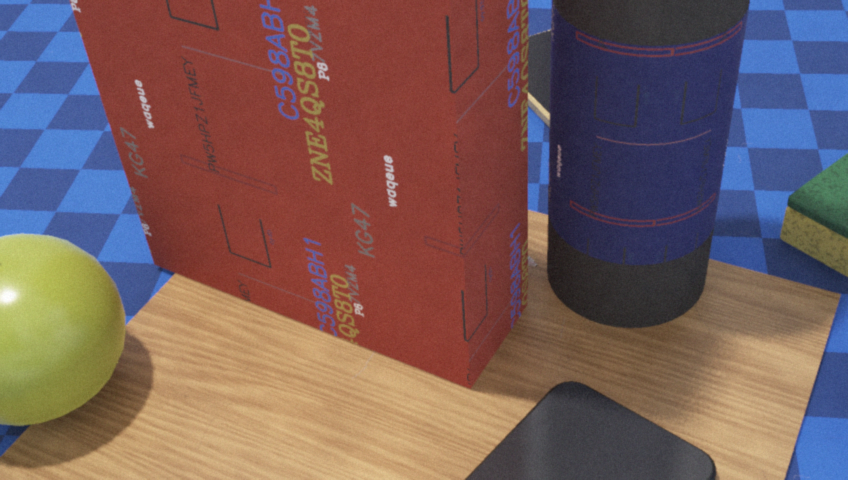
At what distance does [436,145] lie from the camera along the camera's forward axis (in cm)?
38.0

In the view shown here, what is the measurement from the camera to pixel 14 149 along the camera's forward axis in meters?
0.63

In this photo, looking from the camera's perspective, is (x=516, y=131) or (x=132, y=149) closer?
(x=516, y=131)

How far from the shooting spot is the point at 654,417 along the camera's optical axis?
447 millimetres

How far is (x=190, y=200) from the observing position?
485 millimetres

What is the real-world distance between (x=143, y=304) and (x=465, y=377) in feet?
0.56

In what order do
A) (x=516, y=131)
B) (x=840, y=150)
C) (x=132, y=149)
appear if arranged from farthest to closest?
(x=840, y=150), (x=132, y=149), (x=516, y=131)

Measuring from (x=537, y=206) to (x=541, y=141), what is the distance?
5.8 centimetres

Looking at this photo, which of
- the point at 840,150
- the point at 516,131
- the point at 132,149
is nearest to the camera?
the point at 516,131

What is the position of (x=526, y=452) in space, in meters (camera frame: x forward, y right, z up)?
(0.427, 0.042, -0.086)

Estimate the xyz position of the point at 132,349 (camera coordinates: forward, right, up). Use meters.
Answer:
(0.496, -0.137, -0.051)

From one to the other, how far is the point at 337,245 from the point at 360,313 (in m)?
0.04

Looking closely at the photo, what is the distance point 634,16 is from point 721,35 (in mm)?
36

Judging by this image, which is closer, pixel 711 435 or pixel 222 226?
pixel 711 435

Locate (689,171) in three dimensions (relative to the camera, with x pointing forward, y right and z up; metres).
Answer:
(0.428, 0.108, 0.028)

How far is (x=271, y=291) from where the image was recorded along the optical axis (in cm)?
49.7

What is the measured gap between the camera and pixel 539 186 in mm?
571

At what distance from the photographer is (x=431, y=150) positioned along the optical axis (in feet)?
1.26

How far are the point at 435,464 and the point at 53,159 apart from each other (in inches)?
12.58

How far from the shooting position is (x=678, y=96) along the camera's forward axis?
0.40 meters

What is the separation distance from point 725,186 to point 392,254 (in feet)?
0.72

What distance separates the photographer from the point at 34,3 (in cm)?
76.3
